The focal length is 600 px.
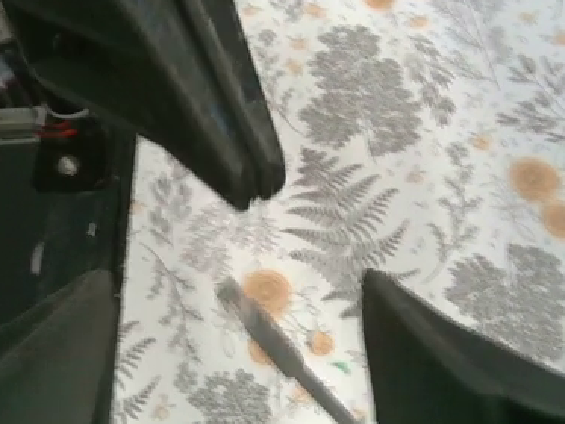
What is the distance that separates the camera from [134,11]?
0.11 meters

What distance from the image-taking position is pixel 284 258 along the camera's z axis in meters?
0.48

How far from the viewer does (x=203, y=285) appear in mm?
471

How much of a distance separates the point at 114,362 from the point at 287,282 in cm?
14.6

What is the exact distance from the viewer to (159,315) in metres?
0.46

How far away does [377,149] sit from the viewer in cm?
51.9

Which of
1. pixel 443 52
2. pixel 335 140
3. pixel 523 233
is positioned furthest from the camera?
pixel 443 52

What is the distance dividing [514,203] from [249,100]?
41.7cm

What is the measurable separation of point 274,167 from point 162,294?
370 millimetres

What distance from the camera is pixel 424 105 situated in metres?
0.54

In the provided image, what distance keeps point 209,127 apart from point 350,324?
0.36m

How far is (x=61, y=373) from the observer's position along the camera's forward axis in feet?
0.34

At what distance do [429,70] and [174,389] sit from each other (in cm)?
35.8

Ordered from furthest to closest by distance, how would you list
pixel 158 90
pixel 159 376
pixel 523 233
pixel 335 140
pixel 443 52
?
pixel 443 52, pixel 335 140, pixel 523 233, pixel 159 376, pixel 158 90

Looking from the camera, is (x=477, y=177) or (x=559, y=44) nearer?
(x=477, y=177)

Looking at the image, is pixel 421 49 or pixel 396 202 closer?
pixel 396 202

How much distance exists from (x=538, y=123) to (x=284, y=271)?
0.833 ft

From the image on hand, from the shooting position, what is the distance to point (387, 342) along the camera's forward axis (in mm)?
123

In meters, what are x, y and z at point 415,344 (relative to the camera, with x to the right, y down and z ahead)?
(0.023, 0.023, 0.103)

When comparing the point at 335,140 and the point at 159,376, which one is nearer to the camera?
the point at 159,376

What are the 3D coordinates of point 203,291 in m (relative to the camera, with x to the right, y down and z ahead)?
(-0.063, 0.063, 0.469)

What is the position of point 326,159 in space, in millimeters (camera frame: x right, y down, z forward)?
(37, -45, 517)

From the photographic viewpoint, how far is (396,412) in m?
0.12
